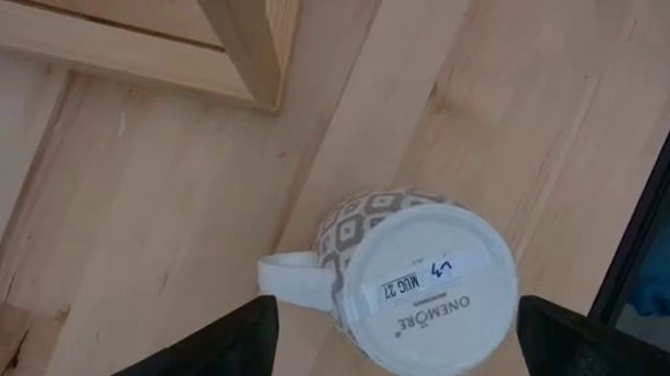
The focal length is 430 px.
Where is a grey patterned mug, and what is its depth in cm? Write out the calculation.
Position in the image: (421, 286)
Edges: (355, 344), (443, 201)
Apparent size = √((443 − 355)² + (344 − 201)²) = 168 px
Real size ≈ 5.9 cm
Distance = focal length × real size / apparent size = 430 × 5.9 / 168 = 15.1 cm
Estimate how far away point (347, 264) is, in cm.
14.9
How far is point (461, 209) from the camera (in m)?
0.149
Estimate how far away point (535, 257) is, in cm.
26.5
